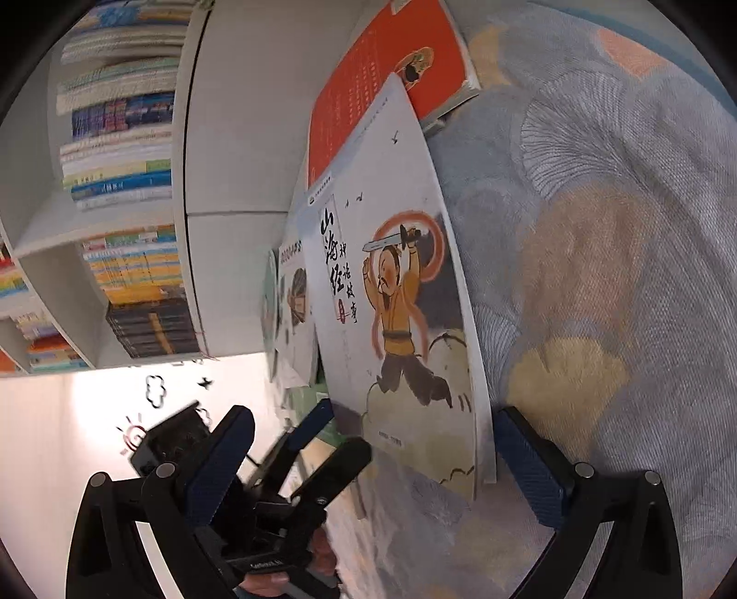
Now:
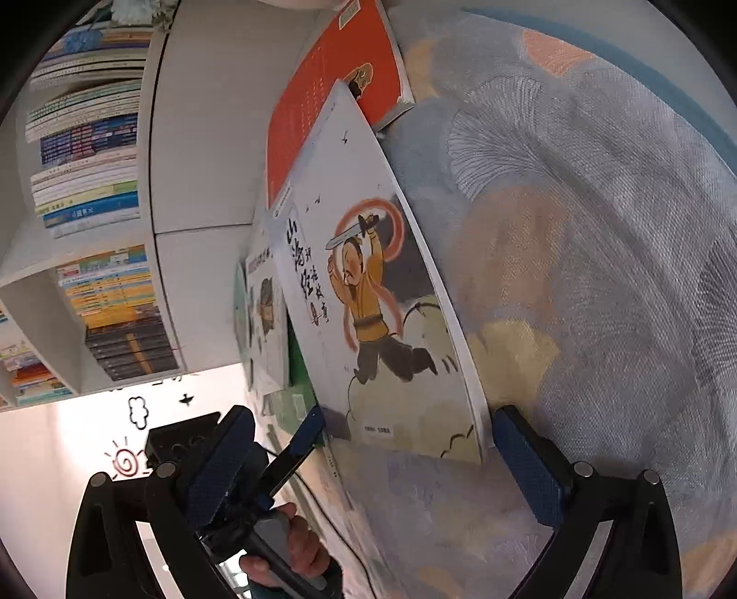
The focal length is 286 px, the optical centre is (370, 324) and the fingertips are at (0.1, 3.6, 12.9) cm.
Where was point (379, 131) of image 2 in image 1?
[439, 117]
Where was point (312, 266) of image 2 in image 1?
[346, 263]
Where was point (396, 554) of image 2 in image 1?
[406, 569]
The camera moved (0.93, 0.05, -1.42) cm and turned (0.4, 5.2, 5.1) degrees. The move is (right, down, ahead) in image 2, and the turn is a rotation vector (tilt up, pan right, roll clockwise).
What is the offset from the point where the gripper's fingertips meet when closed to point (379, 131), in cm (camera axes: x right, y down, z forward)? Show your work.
Same point in image 1: (439, 117)
Lens distortion: too large to triangulate
Depth by eye ≈ 12.3 cm
Right of the camera ≈ 0.5 cm
Down from the camera ≈ -10.0 cm
Offset = (right, down, depth) - fingertips = (0.5, -10.0, 12.3) - (0.1, 3.6, 12.9) = (0.4, -13.6, -0.6) cm
Would closing now pinch that exact spot? no
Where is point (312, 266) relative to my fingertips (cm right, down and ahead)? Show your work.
Same point in image 1: (346, 263)
Lens distortion: small
Corrected for the turn = (346, 263) rotated by (-0.4, -5.2, -5.1) degrees = (314, 268)
Shift in x = 314 - 312 = 2 px, too small to triangulate
Depth by eye ≈ 18.7 cm
Right of the camera ≈ -3.9 cm
Down from the camera ≈ -3.9 cm
Offset = (right, down, depth) - fingertips = (-3.9, -3.9, 18.7) - (0.1, 3.6, 12.9) = (-4.0, -7.5, 5.8) cm
Would closing now pinch that exact spot? no
